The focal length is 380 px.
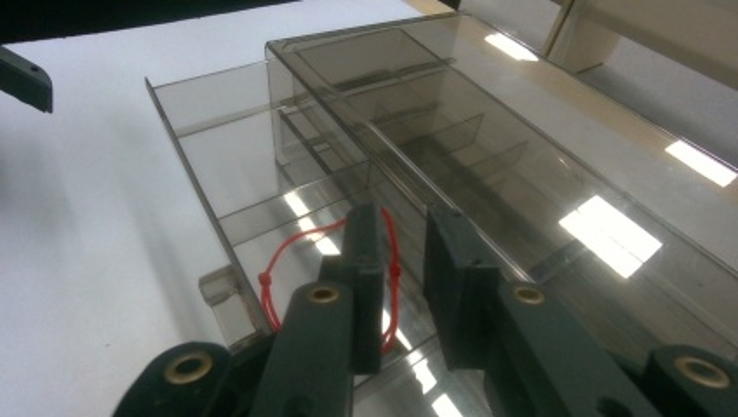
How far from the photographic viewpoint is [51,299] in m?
0.20

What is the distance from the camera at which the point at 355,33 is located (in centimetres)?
19.6

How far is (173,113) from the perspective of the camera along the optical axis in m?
0.17

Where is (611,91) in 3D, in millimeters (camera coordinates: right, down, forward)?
(1073, -517, 1655)

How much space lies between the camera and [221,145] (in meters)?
0.28

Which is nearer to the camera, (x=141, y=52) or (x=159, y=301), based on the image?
(x=159, y=301)

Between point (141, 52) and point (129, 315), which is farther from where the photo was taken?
point (141, 52)

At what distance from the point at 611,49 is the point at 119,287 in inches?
85.56

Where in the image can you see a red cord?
(288, 261)

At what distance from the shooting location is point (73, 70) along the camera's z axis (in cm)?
32.2

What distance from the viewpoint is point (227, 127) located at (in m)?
0.19

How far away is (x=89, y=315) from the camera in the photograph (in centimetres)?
19.2

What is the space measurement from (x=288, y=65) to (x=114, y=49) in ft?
0.93

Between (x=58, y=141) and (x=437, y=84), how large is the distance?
0.27 metres

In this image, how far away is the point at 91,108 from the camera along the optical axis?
293 mm

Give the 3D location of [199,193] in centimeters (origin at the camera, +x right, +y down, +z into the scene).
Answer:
(-5.5, -0.5, 12.3)

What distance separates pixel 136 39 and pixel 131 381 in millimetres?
331

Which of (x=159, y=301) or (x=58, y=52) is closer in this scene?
(x=159, y=301)
